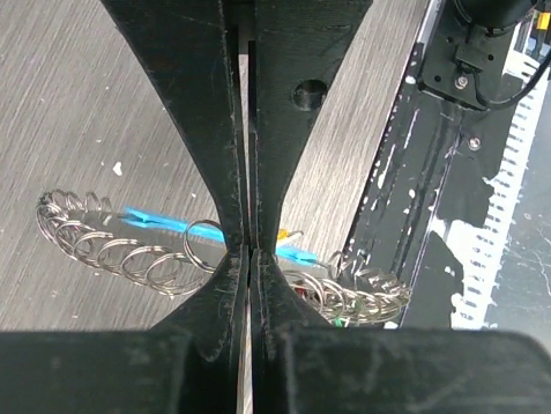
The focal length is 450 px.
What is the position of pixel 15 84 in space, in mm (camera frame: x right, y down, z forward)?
(-207, -97, 348)

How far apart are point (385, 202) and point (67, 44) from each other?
0.962 ft

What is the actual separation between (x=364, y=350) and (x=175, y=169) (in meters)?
0.339

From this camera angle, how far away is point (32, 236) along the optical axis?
334mm

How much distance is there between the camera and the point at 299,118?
10.0 centimetres

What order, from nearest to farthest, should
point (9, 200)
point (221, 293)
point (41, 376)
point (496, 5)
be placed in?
point (41, 376)
point (221, 293)
point (9, 200)
point (496, 5)

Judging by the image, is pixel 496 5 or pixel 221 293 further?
pixel 496 5

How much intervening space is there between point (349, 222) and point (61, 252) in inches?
8.98

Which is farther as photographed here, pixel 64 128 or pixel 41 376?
pixel 64 128

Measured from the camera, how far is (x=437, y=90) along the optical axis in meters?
0.400

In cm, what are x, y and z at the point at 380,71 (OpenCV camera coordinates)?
(9.2, -12.0, 40.3)

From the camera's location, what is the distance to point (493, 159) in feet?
1.326

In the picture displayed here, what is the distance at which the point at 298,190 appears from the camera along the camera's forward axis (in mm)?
374

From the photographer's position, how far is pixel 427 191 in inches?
15.40

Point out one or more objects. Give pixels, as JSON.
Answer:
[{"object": "keyring", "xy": [116, 252]}]

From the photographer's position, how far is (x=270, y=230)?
140mm

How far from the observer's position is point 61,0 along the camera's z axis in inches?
14.35

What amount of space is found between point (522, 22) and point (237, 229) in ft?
1.400
